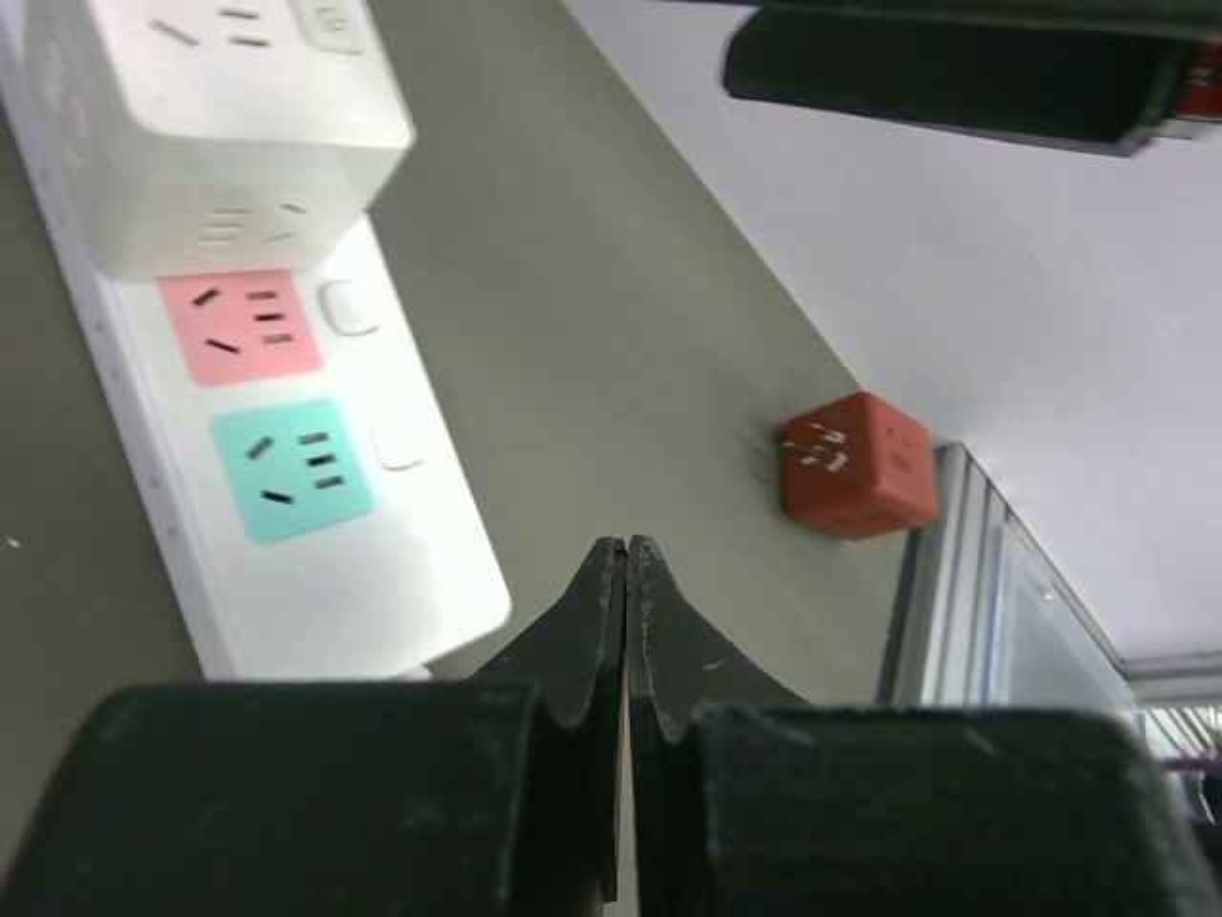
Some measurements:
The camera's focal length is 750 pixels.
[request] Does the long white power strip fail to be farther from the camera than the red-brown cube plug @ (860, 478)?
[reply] yes
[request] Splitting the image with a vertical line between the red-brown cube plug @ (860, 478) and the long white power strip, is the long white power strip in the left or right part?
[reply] left
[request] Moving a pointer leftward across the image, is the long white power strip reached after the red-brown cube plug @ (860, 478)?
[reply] yes
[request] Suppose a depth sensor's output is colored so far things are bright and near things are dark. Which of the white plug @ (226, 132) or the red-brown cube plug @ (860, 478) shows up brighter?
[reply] the red-brown cube plug
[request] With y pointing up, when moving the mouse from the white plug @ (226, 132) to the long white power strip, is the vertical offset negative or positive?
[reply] negative
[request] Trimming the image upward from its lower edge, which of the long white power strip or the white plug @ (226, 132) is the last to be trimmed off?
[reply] the white plug
